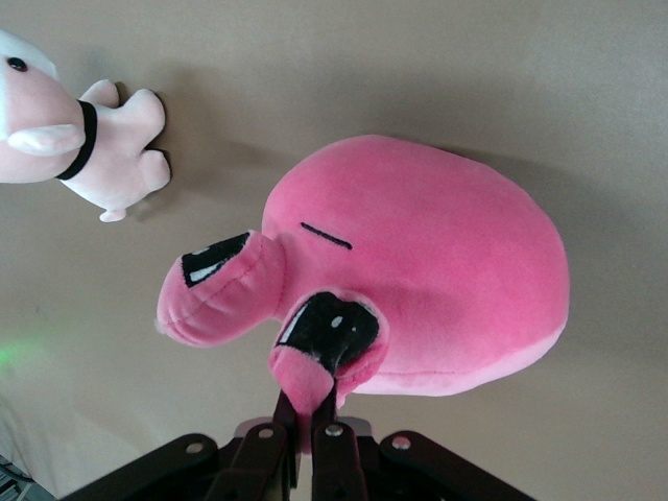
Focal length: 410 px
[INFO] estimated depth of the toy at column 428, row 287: 18.1 cm
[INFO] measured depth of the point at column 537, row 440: 33.7 cm
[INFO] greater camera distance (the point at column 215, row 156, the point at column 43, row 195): the point at column 43, row 195
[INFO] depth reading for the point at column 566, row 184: 26.7 cm
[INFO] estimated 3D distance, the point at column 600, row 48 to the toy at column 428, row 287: 18.7 cm
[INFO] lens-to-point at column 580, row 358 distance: 29.9 cm
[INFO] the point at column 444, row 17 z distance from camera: 26.7 cm
